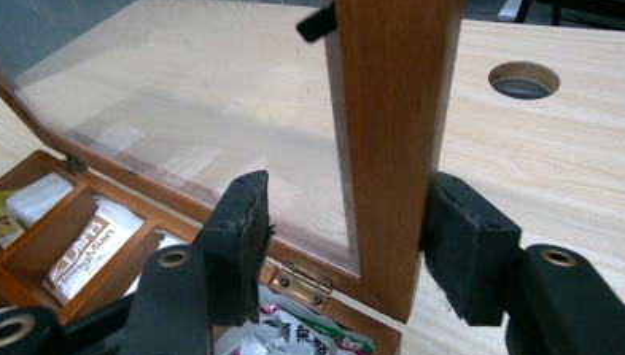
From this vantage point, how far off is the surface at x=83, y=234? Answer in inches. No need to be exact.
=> roughly 8in
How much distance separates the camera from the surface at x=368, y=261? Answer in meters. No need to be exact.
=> roughly 0.09m
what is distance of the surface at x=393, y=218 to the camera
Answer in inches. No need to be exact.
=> roughly 3in
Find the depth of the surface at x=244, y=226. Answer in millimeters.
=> roughly 71mm
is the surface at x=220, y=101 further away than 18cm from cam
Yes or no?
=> no
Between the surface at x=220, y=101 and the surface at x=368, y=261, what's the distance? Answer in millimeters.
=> roughly 56mm
